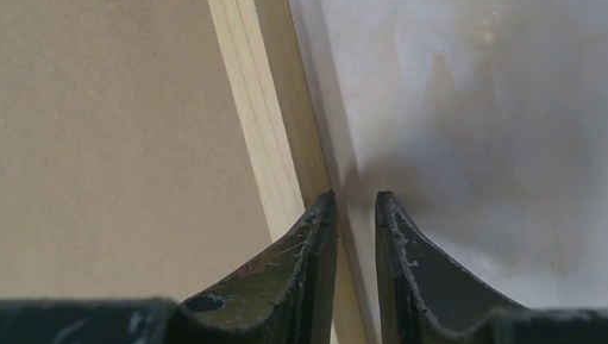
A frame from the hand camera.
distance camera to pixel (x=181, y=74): 17.1 cm
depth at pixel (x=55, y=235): 23.4 cm
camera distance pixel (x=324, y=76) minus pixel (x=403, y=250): 4.7 cm
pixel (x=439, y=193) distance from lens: 14.0 cm
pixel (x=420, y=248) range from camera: 10.0 cm
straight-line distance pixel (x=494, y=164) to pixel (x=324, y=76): 5.3 cm
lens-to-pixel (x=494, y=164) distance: 12.8 cm
